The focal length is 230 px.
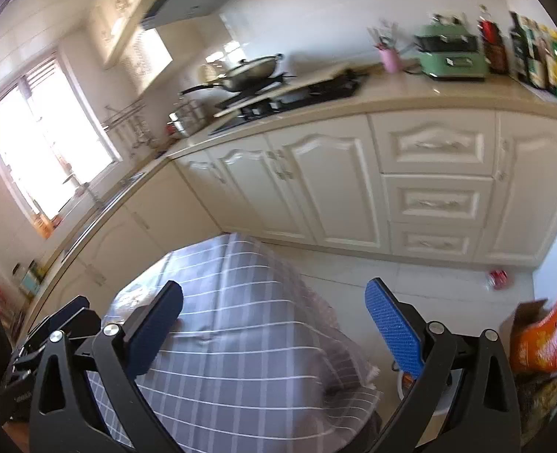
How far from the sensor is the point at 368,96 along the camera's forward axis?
1.879ft

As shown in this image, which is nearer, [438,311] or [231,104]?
[438,311]

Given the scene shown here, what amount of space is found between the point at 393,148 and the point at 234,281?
1.938ft

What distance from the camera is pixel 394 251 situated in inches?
37.19

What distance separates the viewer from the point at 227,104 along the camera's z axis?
1.00 meters

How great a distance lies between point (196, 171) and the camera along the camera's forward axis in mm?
1278

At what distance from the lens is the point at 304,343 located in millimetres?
249

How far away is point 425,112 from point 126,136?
2.02 metres

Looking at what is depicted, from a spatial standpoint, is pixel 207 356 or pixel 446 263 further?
pixel 446 263

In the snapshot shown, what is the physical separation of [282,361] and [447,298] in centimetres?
91.5

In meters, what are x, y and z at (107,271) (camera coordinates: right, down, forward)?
(-0.997, 0.273, 1.035)

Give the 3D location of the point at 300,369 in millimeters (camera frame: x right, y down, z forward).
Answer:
(25, 162, 222)

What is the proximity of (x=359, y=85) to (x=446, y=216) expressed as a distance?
1.929 ft

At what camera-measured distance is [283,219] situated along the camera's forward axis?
3.946ft

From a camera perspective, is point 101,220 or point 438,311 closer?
point 438,311

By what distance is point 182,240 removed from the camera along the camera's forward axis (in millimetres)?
1444

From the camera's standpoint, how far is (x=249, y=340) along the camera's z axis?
0.28 meters

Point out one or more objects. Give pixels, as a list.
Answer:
- cardboard box (530, 314)
- red can (497, 278)
- orange snack bag (542, 344)
